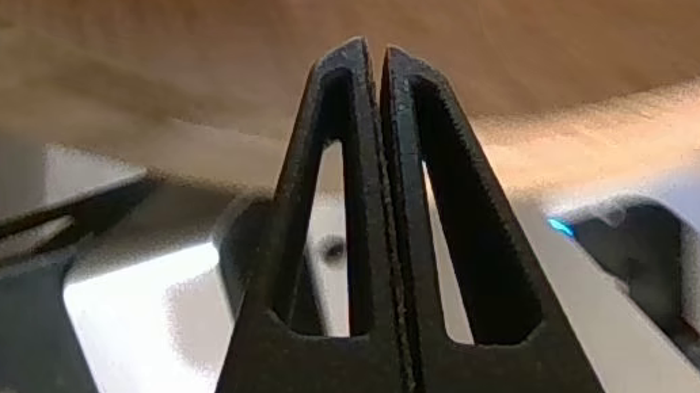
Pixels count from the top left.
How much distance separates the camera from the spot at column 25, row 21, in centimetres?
14.0 centimeters
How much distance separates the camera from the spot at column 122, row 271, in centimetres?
28.7 centimeters
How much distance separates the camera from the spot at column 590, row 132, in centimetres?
18.7 centimeters
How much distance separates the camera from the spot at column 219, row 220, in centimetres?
29.0 centimeters
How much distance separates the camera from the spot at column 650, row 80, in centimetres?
19.5 centimeters
